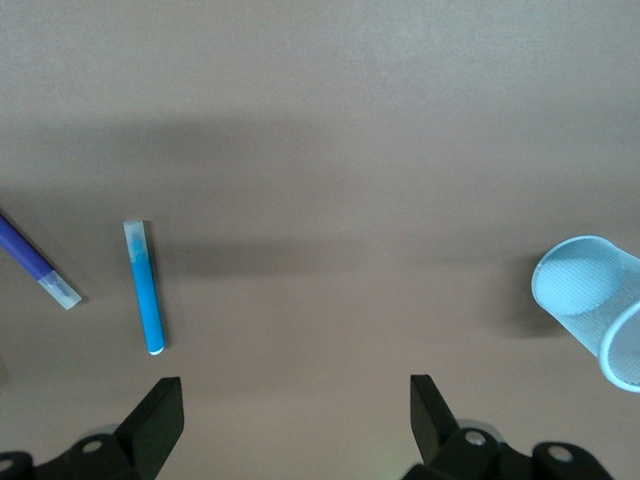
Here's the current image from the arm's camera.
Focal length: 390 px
<question>Compute the up-down displacement of the purple marker at (39, 264) from the gripper's pointing axis in the tool frame.</question>
<answer>Up 0.020 m.</answer>
<question>How far left or right of the fingertips is the blue cup?</question>
<answer>Right 0.217 m.</answer>
<question>Give me the side offset to the purple marker at (39, 264), measured from the fingertips.</question>
<answer>Left 0.232 m.</answer>
<question>Would you say the blue marker at (145, 286) is left or right of the gripper?</question>
<answer>Left.</answer>
<question>Let me know the depth of the purple marker at (39, 264).</question>
<answer>0.332 m.</answer>
<question>How far is the blue marker at (145, 286) from me, looking through this camera?</question>
<answer>0.339 m.</answer>
